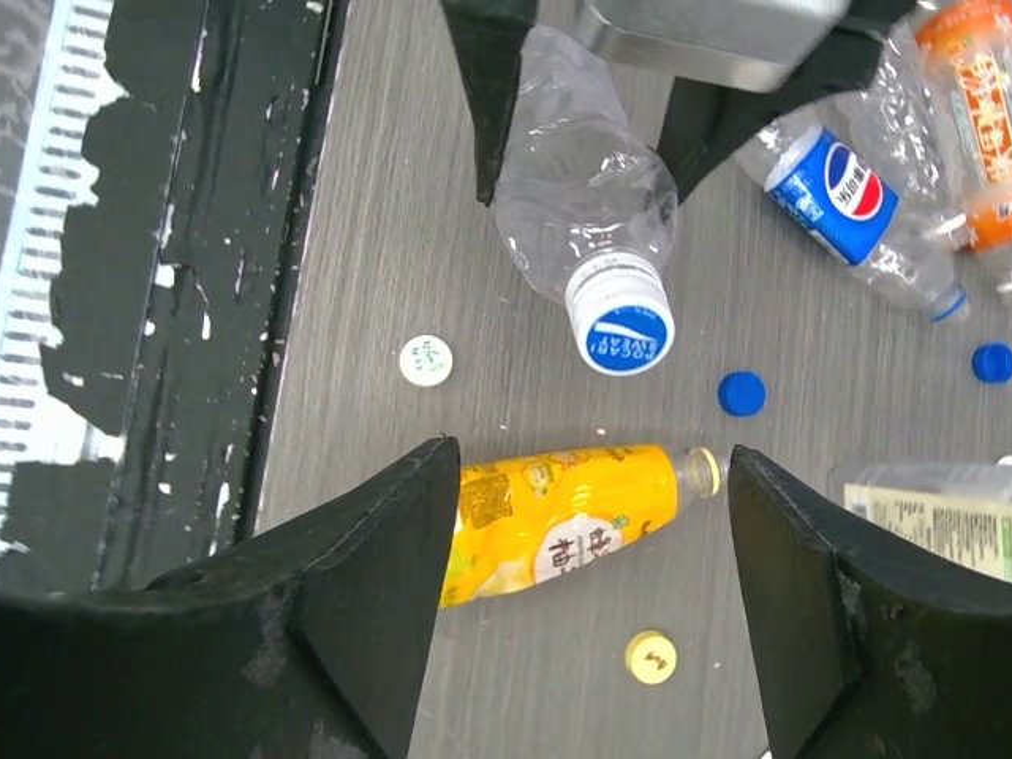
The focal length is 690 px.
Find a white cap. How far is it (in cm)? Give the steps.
Location: (620, 315)
Endpoints: (602, 255), (637, 372)
Span in the image = sqrt((637 - 602)^2 + (372 - 255)^2) = 122 px
Actual span: about 3.7 cm
Depth = focal length * actual span / span in the image = 690 * 3.7 / 122 = 20.9 cm
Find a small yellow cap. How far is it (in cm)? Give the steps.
Location: (652, 657)
Endpoints: (633, 639), (670, 676)
Span in the image = sqrt((670 - 633)^2 + (676 - 639)^2) = 52 px
Actual span: about 3.3 cm
Depth = focal length * actual span / span in the image = 690 * 3.3 / 52 = 43.8 cm
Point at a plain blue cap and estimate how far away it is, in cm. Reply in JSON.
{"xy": [740, 394], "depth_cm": 45.1}
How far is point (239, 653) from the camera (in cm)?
6.3
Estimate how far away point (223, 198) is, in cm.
37.6
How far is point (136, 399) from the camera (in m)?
0.359
